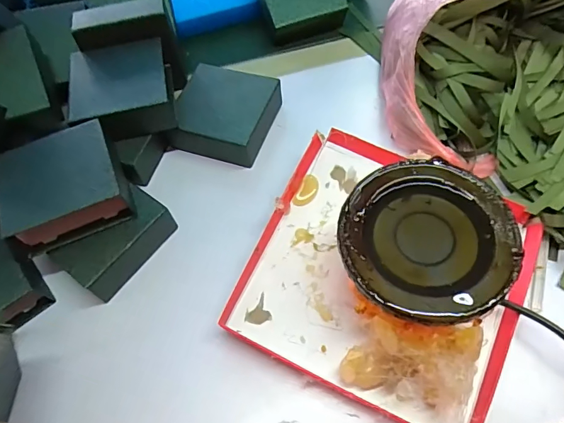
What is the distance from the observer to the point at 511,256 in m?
0.275

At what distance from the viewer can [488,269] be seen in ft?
0.901

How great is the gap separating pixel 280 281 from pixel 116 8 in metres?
0.323

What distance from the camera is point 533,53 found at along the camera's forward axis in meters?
0.437

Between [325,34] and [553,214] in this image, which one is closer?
[553,214]

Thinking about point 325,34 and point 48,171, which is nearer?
point 48,171

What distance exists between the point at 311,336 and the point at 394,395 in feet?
0.237

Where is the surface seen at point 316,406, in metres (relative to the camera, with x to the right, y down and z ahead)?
(0.025, 0.142, 0.310)

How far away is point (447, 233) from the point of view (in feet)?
0.960

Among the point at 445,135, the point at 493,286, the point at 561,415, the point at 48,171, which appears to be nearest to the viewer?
the point at 493,286

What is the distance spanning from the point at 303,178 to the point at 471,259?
160mm

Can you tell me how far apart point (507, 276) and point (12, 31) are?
476 mm

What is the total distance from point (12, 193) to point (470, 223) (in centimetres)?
34.8

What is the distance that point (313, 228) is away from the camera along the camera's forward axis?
0.373m

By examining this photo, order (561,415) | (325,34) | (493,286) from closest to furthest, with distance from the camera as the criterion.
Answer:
(493,286)
(561,415)
(325,34)

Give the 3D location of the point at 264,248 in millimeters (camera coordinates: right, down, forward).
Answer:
(-15, 31, 354)

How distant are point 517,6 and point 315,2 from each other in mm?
211

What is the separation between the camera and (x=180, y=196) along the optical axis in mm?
417

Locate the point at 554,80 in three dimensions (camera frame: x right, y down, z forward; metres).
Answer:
(0.258, -0.124, 0.405)

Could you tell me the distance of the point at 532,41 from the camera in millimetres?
441

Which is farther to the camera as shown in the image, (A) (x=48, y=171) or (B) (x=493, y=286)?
(A) (x=48, y=171)

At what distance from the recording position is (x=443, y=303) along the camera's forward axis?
0.868 feet

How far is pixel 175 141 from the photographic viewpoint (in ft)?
1.399
